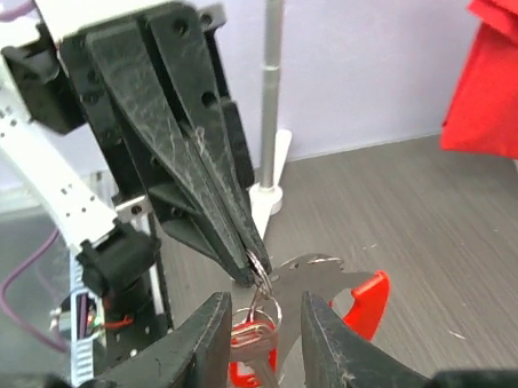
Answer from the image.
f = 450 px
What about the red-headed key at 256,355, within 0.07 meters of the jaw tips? yes
